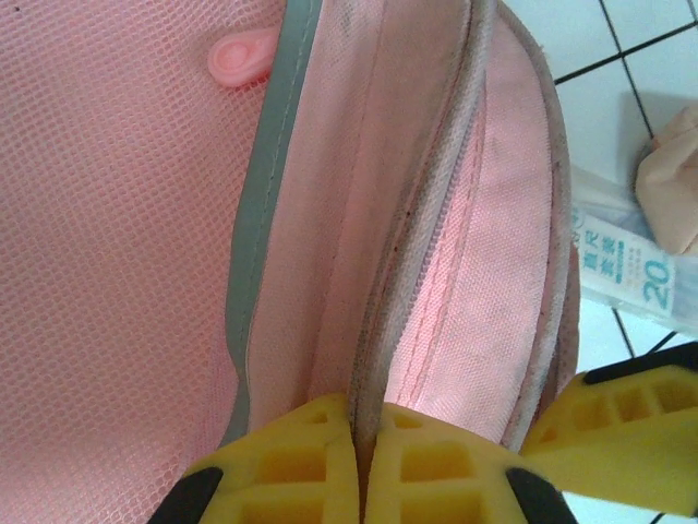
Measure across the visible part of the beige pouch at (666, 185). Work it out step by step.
True size ≈ 8.6 cm
Opposite edges: (666, 126), (666, 250)
Apparent size = 250 - 126 = 124 px
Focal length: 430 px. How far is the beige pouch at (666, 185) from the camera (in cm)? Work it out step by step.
Distance = focal length * true size / apparent size = 430 * 8.6 / 124 = 29.8 cm
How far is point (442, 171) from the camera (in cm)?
7.7
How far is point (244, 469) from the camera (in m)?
0.064
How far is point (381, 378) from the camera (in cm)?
7.6
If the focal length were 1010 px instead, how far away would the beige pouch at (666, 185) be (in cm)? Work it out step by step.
Distance = focal length * true size / apparent size = 1010 * 8.6 / 124 = 70.0 cm
